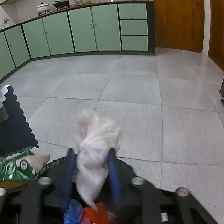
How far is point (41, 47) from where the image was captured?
2.161 metres

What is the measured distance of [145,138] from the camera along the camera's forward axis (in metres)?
0.845

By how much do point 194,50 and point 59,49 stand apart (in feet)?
7.447

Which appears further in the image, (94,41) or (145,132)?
(94,41)

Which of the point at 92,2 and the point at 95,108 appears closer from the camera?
the point at 95,108

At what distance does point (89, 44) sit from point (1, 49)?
1.348 m

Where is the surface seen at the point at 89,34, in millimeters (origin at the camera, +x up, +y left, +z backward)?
(1097, 290, -1922)

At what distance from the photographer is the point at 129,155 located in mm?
762

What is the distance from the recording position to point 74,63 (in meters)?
1.919

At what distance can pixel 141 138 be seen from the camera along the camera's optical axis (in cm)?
84.7

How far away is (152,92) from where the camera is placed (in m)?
1.209

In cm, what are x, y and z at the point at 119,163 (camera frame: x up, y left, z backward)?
(-3.6, -0.6, -10.3)

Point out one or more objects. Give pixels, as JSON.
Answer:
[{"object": "bin", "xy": [56, 164]}]

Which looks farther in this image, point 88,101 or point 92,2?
point 92,2

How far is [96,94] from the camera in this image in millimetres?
1245

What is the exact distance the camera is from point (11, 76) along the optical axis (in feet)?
6.243

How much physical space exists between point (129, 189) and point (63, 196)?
3.7 cm

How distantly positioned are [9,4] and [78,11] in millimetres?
1774
